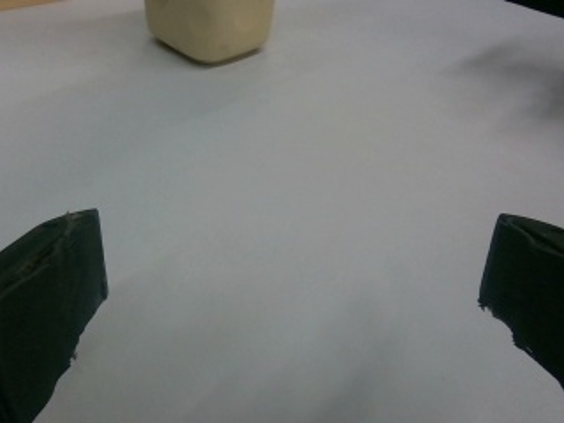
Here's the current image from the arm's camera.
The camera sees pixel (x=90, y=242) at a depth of 80 millimeters.
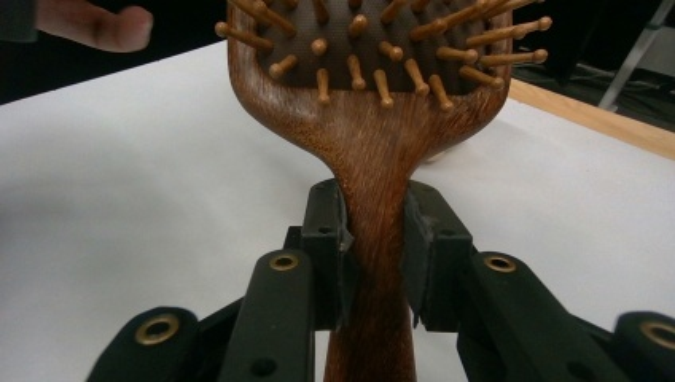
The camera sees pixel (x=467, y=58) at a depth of 76 millimeters.
